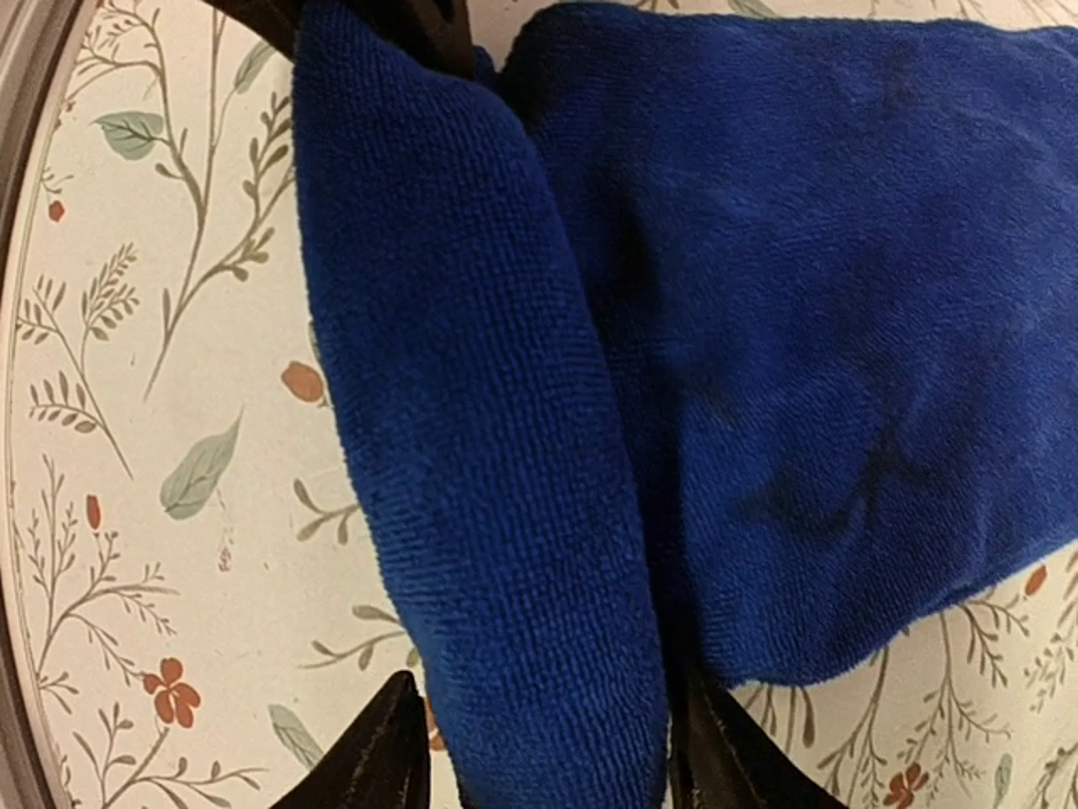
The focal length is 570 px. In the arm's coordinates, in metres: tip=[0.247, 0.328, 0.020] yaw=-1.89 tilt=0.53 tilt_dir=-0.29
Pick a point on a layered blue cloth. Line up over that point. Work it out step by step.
Layered blue cloth: at (694, 304)
Where the gripper would land: (549, 693)
Error right in the image ≈ 0.028 m
Error up in the image ≈ 0.068 m
Image right, in the arm's axes = (cos(yaw), sin(yaw)) = (cos(-1.89), sin(-1.89)) = (-0.314, -0.949)
Image up, in the arm's axes = (-sin(yaw), cos(yaw)) = (0.949, -0.314)
Move = error right × image right + error up × image up = 0.028 × (-0.314, -0.949) + 0.068 × (0.949, -0.314) = (0.056, -0.048) m
Target = tip + move = (0.247, 0.328) + (0.056, -0.048) = (0.303, 0.280) m
Length of the move = √(0.056² + (-0.048)²) = 0.074 m
Lined up before moving (within 0.02 m)? 0.074 ≥ 0.02, so no
